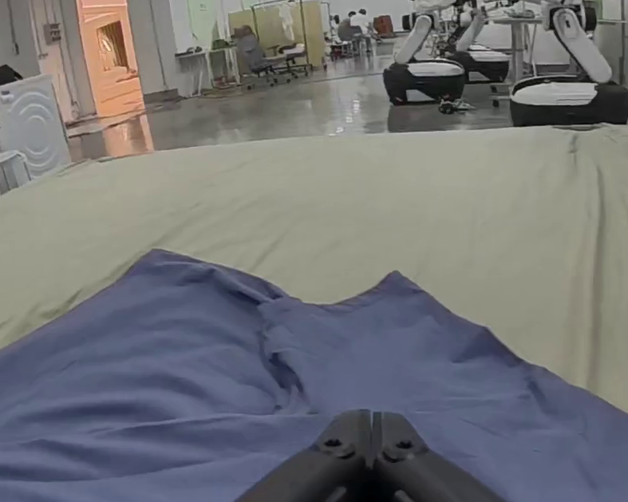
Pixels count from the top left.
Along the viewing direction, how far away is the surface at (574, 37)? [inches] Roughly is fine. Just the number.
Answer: 82
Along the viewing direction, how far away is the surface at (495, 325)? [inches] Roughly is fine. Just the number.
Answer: 15
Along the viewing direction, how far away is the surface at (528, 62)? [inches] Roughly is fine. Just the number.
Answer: 168
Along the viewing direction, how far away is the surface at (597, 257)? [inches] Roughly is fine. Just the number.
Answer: 17
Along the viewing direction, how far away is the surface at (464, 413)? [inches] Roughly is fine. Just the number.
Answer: 11
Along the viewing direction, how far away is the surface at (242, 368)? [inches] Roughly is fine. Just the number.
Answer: 15
